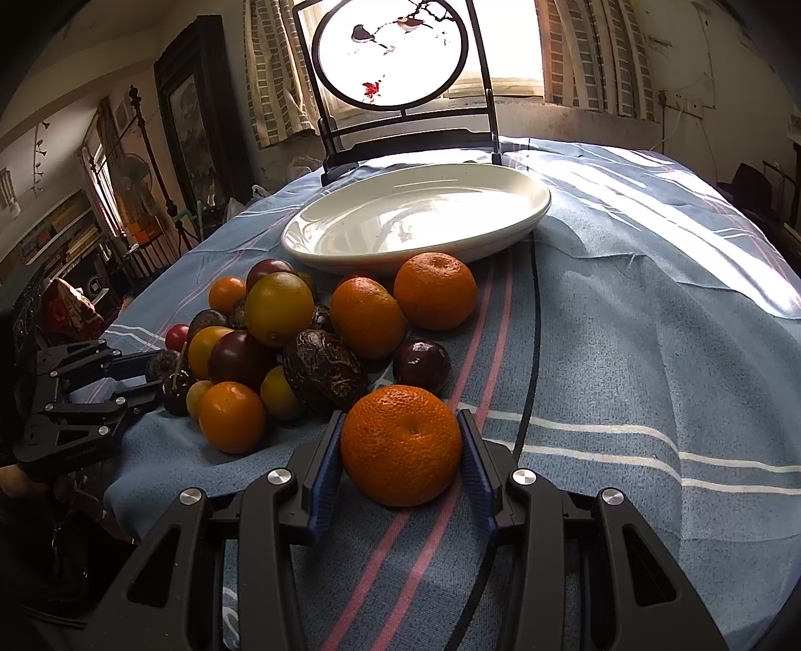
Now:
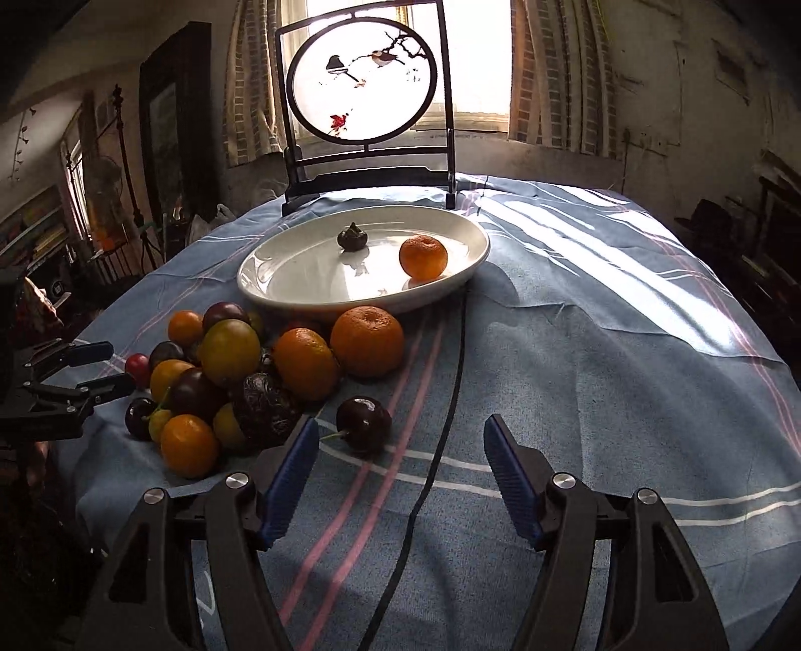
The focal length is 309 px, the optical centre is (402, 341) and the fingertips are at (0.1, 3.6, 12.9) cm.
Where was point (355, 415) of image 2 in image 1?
[430, 370]
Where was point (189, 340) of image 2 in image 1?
[232, 305]
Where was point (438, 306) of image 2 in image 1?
[503, 258]
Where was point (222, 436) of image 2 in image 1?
[271, 402]
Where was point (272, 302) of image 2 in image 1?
[324, 257]
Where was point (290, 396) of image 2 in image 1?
[351, 354]
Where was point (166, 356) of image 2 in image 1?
[207, 324]
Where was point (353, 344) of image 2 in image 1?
[421, 293]
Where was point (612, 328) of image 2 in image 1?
[681, 282]
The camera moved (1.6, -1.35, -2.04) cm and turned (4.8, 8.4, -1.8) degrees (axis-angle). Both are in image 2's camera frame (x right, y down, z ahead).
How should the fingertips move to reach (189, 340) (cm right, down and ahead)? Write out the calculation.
Same point in image 1: (232, 305)
Lens distortion: too large to triangulate
Estimated depth ≈ 21.8 cm
Right of the camera ≈ -18.2 cm
Down from the camera ≈ -0.1 cm
Offset = (right, down, depth) - fingertips = (-18.2, -0.1, 21.8) - (0.1, 3.6, 12.9) = (-18.3, -3.7, 8.9) cm
Between the fingers? no
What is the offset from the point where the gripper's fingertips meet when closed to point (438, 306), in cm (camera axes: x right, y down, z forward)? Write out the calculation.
Same point in image 1: (503, 258)
Lens distortion: too large to triangulate
Estimated depth ≈ 25.1 cm
Right of the camera = (x - centre x) × depth / focal length = (438 - 402) × 25.1 / 309 = 2.9 cm
Down from the camera = (y - centre y) × depth / focal length = (306 - 341) × 25.1 / 309 = -2.8 cm
Offset = (right, down, depth) - fingertips = (2.9, -2.8, 25.1) - (0.1, 3.6, 12.9) = (2.8, -6.4, 12.2) cm
Between the fingers? no
